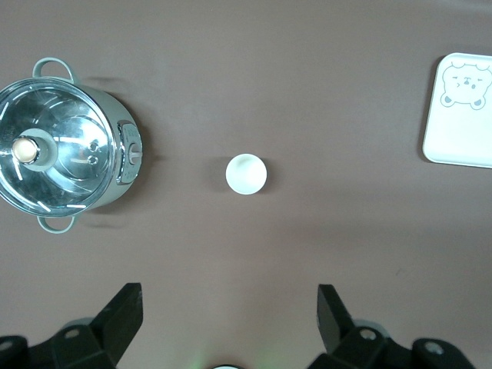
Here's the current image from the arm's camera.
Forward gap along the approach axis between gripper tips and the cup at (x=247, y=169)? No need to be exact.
Close to 42 centimetres.

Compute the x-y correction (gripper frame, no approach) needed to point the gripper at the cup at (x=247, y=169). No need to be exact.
Move 1 centimetre right and 6 centimetres up.

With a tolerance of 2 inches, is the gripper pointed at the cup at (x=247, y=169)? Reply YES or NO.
NO.

